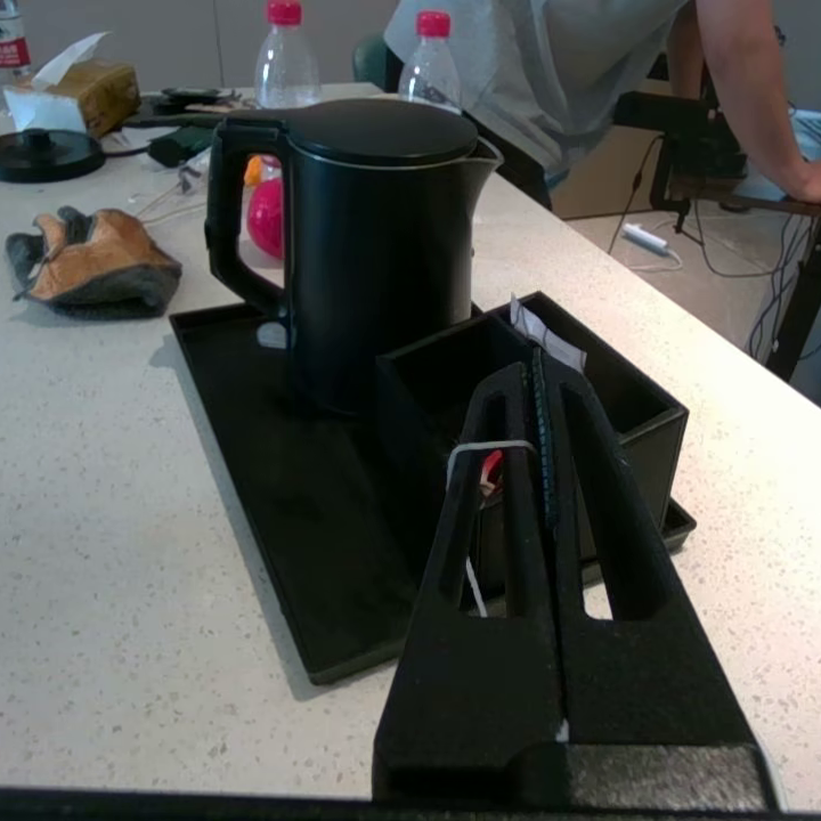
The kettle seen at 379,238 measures 19.1 centimeters across.
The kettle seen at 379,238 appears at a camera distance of 45.0 centimeters.
